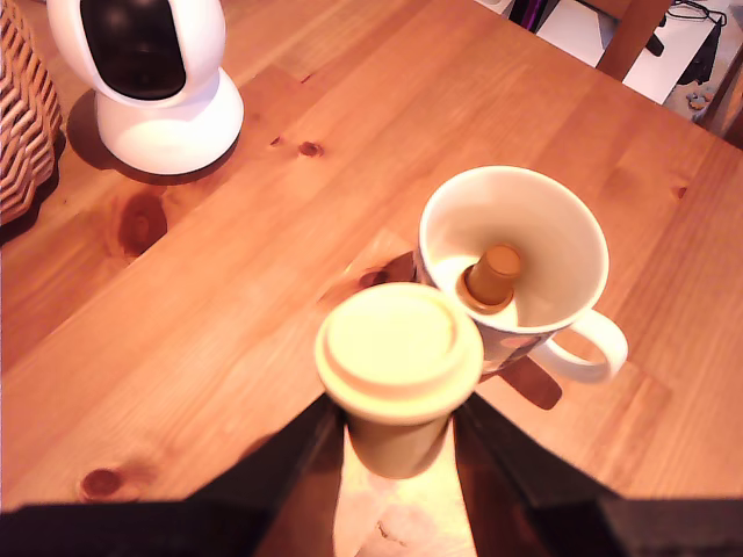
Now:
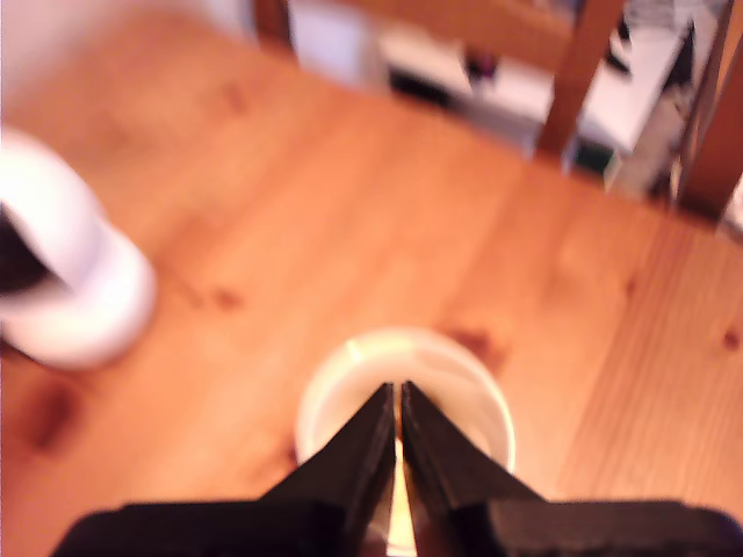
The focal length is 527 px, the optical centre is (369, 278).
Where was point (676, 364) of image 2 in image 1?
[715, 260]
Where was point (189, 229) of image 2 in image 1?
[276, 81]
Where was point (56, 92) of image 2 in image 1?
out of view
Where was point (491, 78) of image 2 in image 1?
[530, 35]
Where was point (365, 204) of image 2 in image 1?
[443, 86]
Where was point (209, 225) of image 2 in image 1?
[295, 81]
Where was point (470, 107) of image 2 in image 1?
hidden
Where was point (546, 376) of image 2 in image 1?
hidden
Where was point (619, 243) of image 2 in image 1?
[674, 155]
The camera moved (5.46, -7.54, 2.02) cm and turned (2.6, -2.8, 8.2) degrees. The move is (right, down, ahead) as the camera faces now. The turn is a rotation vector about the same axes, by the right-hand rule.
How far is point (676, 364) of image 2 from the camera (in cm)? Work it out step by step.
In image 1: (715, 260)
Lens distortion: small
With the camera's turn undone = (715, 260) rotated by (-2.6, 2.8, -8.2) degrees = (747, 231)
Parallax in y = 231 - 364 = -133 px
Pixels from centre = 231 - 278 = -47 px
Depth = (focal length · move down - pixels from centre · move ahead) / parallax = (527 · (-7.54) - (-47) · 2.02) / (-133) = (-3973.58 - (-94.94)) / (-133) = -3878.64 / (-133) = 29.2 cm
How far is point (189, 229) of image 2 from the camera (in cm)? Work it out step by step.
In image 1: (276, 81)
Lens distortion: small
With the camera's turn undone = (276, 81) rotated by (-2.6, 2.8, -8.2) degrees = (279, 122)
Parallax in y = 122 - 229 = -107 px
Pixels from centre = 122 - 278 = -156 px
Depth = (focal length · move down - pixels from centre · move ahead) / parallax = (527 · (-7.54) - (-156) · 2.02) / (-107) = (-3973.58 - (-315.12)) / (-107) = -3658.46 / (-107) = 34.2 cm
